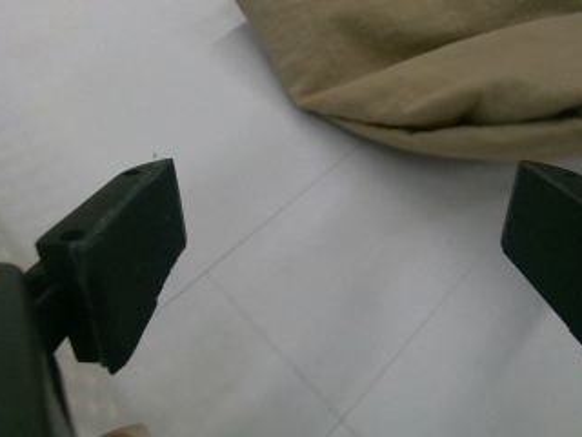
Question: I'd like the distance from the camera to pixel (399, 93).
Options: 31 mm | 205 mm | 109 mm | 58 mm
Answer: 205 mm

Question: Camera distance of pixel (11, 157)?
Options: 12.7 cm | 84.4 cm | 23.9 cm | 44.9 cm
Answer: 23.9 cm

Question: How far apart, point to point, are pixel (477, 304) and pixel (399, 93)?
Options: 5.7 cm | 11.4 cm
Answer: 11.4 cm

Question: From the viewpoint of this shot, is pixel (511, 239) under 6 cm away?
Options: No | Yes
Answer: No

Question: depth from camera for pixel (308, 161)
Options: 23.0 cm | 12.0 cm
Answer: 23.0 cm

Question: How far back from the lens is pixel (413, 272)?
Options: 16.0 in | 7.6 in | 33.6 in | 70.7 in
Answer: 7.6 in

